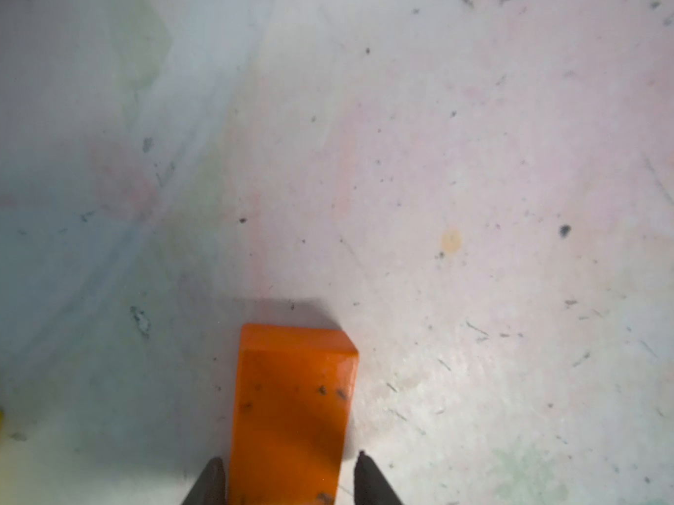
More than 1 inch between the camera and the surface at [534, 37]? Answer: yes
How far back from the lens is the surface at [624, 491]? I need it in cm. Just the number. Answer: 12.3
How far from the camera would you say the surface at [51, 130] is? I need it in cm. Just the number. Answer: 6.7
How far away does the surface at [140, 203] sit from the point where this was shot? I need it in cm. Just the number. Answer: 7.4
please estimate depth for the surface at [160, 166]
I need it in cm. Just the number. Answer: 7.4
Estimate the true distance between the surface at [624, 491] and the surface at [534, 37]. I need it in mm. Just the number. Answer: 138
